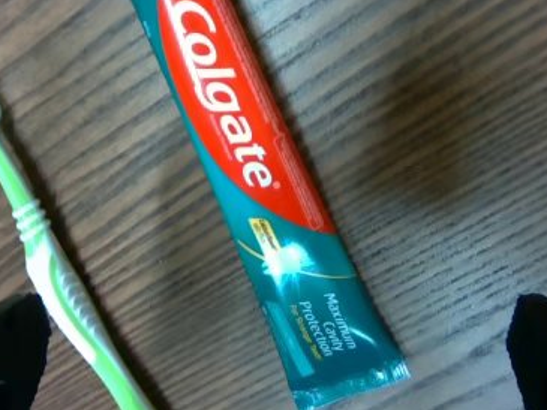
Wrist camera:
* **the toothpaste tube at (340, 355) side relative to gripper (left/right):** right
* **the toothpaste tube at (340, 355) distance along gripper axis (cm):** 2.6
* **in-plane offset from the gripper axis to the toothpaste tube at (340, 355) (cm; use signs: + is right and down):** 1.9, 3.7
